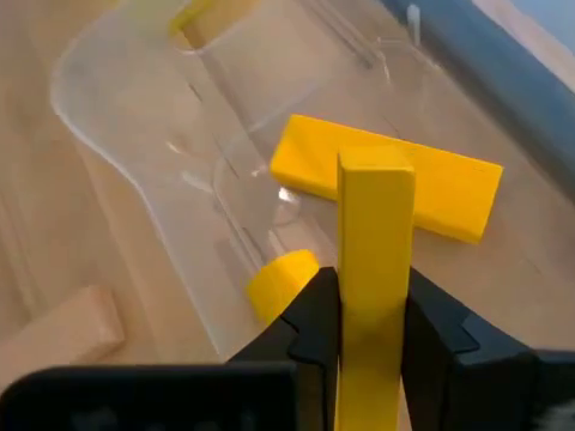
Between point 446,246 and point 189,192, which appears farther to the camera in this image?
point 189,192

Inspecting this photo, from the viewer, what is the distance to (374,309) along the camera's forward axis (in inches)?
3.17

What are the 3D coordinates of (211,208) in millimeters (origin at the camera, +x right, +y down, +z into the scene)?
(-37, -3, 199)

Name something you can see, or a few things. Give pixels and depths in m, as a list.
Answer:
- yellow block (373, 250): 0.077 m

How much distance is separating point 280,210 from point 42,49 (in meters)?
0.214

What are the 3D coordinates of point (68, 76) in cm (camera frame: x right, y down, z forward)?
(-13.9, -8.9, 26.0)

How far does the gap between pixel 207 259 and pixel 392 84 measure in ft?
0.405

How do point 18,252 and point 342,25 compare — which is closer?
point 342,25

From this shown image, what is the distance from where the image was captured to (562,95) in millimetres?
138

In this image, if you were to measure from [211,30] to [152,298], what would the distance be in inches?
6.13

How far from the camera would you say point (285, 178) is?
16.9 cm

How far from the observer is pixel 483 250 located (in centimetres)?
15.2

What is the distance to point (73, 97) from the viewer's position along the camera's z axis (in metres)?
0.253

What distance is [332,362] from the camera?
0.071 meters

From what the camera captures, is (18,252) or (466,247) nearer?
(466,247)

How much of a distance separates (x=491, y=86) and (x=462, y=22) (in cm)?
3.0

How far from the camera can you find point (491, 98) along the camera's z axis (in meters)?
0.162

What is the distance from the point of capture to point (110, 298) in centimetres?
19.7
